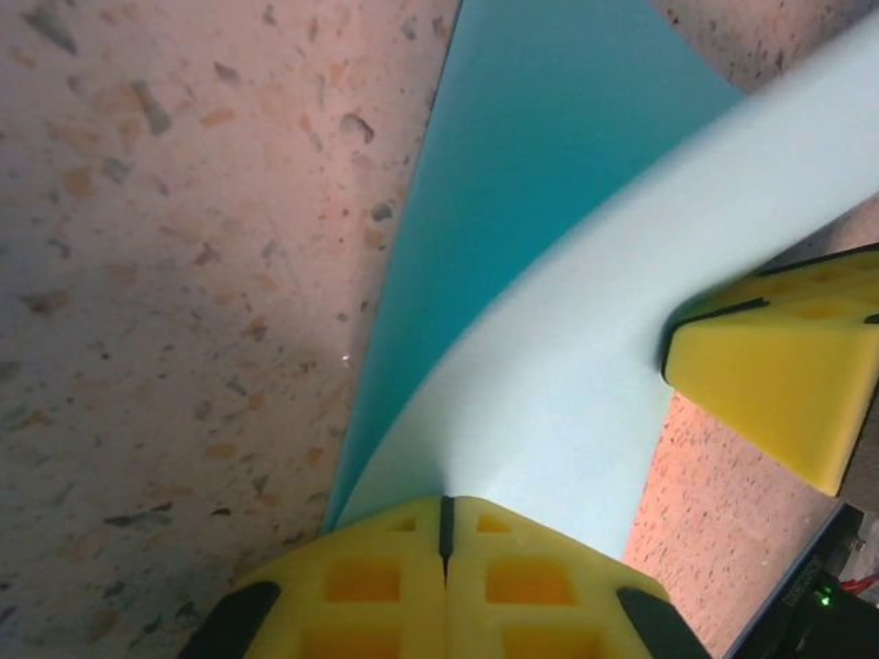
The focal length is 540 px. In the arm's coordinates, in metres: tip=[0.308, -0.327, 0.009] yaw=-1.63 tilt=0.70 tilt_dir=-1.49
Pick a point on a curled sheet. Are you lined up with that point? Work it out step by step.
Curled sheet: at (536, 418)
Spot straight below the gripper: (439, 519)
Offset right in the picture ≈ 0.023 m
Offset up in the picture ≈ 0.012 m
Picture right, in the arm's axes = (cos(yaw), sin(yaw)) = (cos(-1.63), sin(-1.63)) = (-0.059, -0.998)
Picture up, in the arm's axes = (-sin(yaw), cos(yaw)) = (0.998, -0.059)
Move = offset right · picture right + offset up · picture up = 0.023 · (-0.059, -0.998) + 0.012 · (0.998, -0.059) = (0.011, -0.024) m
New position = tip + move = (0.308, -0.327) + (0.011, -0.024) = (0.319, -0.351) m
Length of the move = √(0.011² + (-0.024)²) = 0.026 m
Lined up (within 0.02 m)? 0.026 ≥ 0.02, so no
